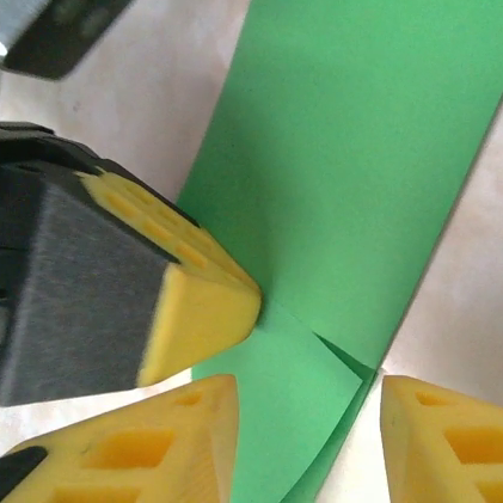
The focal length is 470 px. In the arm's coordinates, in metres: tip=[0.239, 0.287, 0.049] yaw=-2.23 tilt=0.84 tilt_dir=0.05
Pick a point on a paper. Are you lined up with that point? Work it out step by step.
Paper: pixel (369, 75)
Going straight down, the gripper lands at: (396, 371)
Offset right in the picture ≈ -0.004 m
Offset up in the picture ≈ 0.083 m
Picture right, in the arm's axes = (cos(yaw), sin(yaw)) = (cos(-2.23), sin(-2.23)) = (-0.612, -0.790)
Picture up, in the arm's axes = (-sin(yaw), cos(yaw)) = (0.790, -0.612)
Move = offset right * picture right + offset up * picture up = -0.004 * (-0.612, -0.790) + 0.083 * (0.790, -0.612) = (0.068, -0.048) m
Goal = tip + move = (0.239, 0.287) + (0.068, -0.048) = (0.307, 0.239) m
Distance to move = sqrt(0.068^2 + (-0.048)^2) = 0.083 m
Lined up (within 0.02 m)? 0.083 >= 0.02, so no
